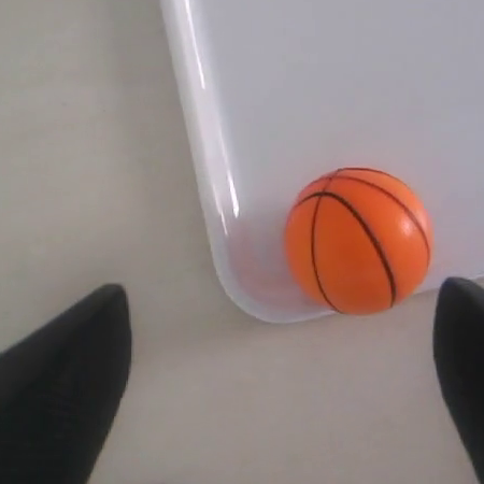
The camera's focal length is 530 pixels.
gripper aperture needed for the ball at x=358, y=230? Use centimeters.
5.6 centimeters
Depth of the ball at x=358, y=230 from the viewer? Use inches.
7.4 inches
